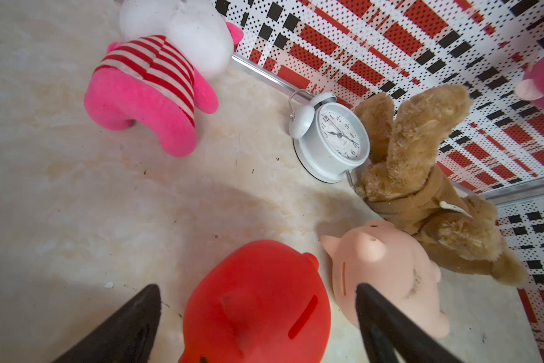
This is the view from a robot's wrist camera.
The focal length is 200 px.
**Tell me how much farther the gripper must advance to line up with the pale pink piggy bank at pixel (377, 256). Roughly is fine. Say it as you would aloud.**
ninety millimetres

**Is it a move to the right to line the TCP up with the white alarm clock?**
yes

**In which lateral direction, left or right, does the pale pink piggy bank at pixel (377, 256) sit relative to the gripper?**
right

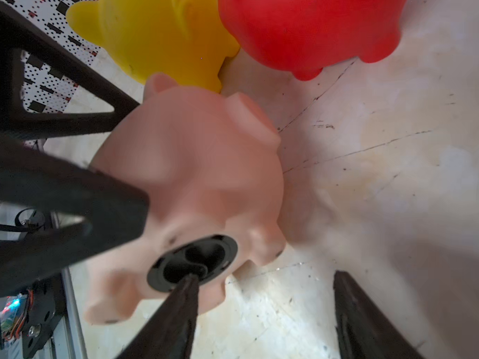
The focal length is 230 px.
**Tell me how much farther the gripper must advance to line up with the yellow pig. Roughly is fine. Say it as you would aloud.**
one hundred thirty-six millimetres

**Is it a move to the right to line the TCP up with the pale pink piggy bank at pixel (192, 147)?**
no

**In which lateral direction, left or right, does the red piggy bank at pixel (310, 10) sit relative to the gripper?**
right

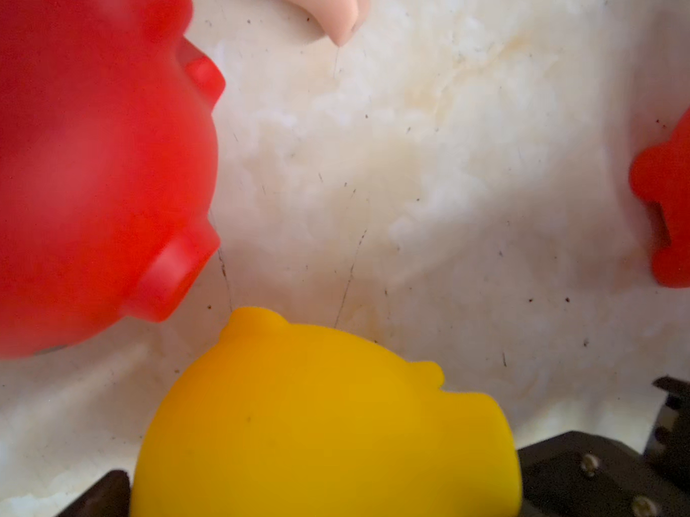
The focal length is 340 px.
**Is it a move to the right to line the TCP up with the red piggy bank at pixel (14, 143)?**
no

